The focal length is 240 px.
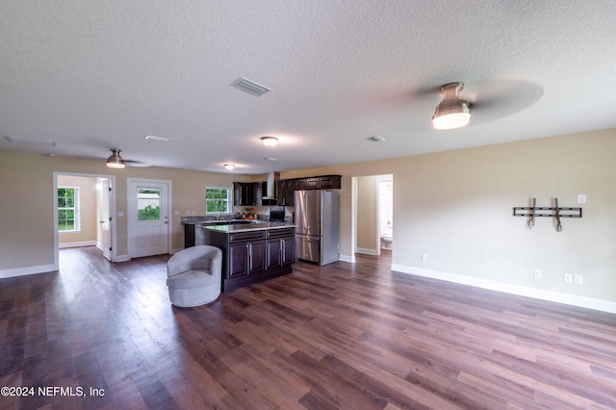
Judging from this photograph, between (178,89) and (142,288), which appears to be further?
(142,288)

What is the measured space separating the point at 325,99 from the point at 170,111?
1.67m

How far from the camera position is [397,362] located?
7.42 feet

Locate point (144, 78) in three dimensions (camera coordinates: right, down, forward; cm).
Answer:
(-130, -101, 194)

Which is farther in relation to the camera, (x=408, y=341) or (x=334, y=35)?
(x=408, y=341)

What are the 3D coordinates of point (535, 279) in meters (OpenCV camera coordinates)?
(3.54, 1.16, 3.79)

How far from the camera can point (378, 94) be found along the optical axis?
7.29 ft

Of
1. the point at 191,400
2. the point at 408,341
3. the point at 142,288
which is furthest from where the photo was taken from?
the point at 142,288

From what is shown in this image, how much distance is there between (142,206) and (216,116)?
17.2 ft

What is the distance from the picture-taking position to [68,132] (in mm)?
3377

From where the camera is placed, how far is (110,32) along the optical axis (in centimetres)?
142

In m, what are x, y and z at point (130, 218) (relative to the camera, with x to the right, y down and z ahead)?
(-4.62, 0.36, 6.33)

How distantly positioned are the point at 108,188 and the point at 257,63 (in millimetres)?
6604

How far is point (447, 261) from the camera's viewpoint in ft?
15.2

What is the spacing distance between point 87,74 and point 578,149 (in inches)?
228

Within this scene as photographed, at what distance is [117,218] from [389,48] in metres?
7.16

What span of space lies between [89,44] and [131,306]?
3.30 metres

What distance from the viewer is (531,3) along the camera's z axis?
123 cm

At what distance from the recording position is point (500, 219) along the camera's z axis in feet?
13.4

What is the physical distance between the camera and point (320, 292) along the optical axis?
4047mm

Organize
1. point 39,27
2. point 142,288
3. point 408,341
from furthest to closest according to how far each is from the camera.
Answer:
point 142,288
point 408,341
point 39,27

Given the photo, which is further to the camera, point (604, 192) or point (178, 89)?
point (604, 192)

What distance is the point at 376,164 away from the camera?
556 centimetres
